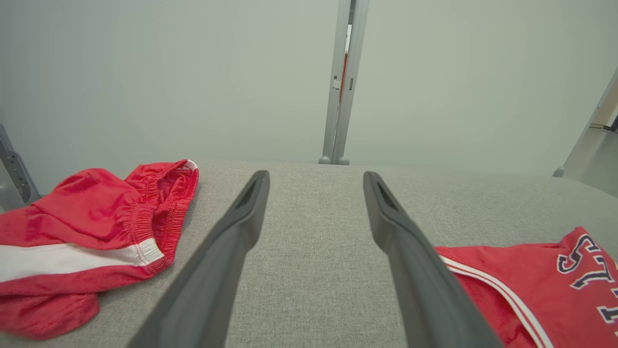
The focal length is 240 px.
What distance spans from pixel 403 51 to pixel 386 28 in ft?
0.271

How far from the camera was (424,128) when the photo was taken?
2.580 ft

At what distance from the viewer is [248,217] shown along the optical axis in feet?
0.257

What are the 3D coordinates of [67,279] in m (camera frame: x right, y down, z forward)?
(-0.194, 0.090, 0.179)

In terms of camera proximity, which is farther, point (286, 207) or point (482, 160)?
point (482, 160)

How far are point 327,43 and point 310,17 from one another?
0.261 ft

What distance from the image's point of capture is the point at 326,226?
11.68 inches

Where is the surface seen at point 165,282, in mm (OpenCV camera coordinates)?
(-135, 109, 218)

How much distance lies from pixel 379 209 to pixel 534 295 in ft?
0.748

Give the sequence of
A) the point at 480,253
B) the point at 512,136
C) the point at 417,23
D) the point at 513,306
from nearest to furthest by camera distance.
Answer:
the point at 513,306
the point at 480,253
the point at 417,23
the point at 512,136

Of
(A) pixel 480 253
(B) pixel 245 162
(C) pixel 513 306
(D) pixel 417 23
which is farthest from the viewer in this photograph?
(D) pixel 417 23

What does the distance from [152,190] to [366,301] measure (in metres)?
0.275

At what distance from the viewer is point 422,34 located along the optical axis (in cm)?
65.7

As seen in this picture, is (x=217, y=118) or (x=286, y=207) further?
(x=217, y=118)

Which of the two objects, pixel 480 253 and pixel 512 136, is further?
pixel 512 136

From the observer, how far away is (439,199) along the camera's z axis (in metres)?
0.375

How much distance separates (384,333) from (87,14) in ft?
2.939

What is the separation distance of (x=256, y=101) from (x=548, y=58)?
934mm

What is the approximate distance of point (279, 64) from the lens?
26.11 inches

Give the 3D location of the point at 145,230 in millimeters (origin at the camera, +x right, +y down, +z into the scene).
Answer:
(-154, 60, 218)

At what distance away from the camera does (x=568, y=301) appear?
18.7cm

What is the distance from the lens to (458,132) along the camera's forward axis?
0.801 metres

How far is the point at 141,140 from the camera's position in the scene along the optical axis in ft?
2.370
